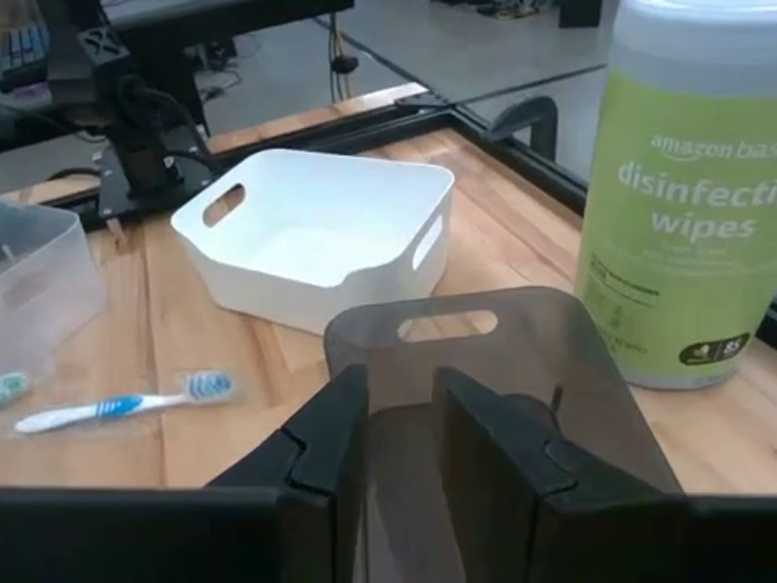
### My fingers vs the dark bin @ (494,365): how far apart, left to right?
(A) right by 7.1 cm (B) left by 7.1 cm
A

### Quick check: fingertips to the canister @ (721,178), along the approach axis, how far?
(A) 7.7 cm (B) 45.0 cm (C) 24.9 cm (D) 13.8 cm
D

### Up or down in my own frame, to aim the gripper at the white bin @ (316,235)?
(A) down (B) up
A

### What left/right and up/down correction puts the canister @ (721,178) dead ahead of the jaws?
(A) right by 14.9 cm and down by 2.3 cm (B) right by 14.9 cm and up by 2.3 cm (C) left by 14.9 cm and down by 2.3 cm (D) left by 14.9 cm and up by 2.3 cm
B

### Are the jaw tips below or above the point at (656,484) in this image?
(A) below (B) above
B

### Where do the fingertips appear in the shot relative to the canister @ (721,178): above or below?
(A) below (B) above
A

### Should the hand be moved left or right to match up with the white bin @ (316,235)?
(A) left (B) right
A

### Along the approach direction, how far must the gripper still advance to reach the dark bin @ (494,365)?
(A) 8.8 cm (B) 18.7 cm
B

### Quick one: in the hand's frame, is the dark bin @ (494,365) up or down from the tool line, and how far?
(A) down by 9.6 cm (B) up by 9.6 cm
A

